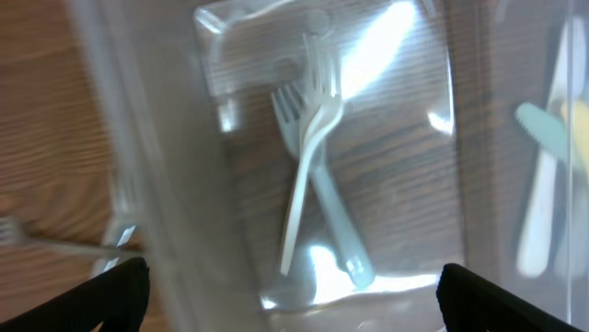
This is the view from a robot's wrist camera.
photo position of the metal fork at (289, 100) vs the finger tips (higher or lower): higher
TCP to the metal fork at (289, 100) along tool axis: 14 centimetres
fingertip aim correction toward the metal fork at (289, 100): left by 0 centimetres and up by 2 centimetres
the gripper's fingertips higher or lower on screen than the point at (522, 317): higher
